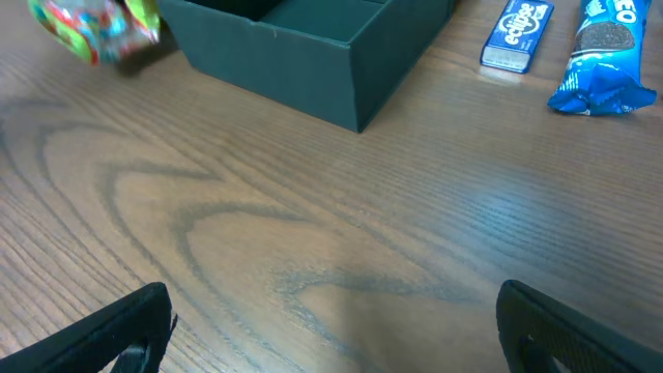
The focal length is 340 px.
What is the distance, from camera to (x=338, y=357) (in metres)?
0.181

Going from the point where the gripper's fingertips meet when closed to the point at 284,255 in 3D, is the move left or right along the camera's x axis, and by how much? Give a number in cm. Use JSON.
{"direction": "left", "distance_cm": 2.9}

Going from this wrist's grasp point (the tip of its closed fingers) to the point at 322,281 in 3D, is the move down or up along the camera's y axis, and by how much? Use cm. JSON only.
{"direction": "down", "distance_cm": 2.4}

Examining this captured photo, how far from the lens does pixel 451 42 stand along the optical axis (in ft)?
1.042

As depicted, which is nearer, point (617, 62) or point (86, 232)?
point (617, 62)

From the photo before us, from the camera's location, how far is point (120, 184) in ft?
0.904

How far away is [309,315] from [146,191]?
0.168 m

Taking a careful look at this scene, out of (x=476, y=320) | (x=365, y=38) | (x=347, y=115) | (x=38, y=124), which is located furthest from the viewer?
(x=38, y=124)

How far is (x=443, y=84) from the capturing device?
287 mm

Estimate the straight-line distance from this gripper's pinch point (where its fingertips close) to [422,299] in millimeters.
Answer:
115

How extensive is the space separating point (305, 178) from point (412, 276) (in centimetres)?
10.4

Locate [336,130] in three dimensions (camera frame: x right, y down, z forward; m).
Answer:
(0.006, -0.045, 0.275)

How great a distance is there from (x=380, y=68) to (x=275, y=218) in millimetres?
135

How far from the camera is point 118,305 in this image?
7.9cm

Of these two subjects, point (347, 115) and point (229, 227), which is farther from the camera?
point (347, 115)

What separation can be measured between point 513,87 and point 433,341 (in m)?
0.212

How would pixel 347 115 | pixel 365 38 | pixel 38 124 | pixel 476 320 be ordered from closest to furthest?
pixel 476 320
pixel 365 38
pixel 347 115
pixel 38 124

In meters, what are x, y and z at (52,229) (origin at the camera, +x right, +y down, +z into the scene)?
(-0.215, 0.035, 0.259)

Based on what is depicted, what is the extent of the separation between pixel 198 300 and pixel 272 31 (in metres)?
0.183

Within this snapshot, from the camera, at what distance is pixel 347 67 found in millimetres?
216

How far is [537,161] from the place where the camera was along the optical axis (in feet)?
0.763

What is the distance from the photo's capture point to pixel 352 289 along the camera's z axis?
0.201 metres

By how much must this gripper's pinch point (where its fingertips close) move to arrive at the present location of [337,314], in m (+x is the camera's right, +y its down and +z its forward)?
(0.005, 0.040, 0.099)

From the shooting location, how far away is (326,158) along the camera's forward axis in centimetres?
26.0

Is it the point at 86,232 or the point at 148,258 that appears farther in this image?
the point at 86,232

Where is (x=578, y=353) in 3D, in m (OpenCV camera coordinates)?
(0.047, 0.032, 0.063)

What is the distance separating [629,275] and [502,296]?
152mm
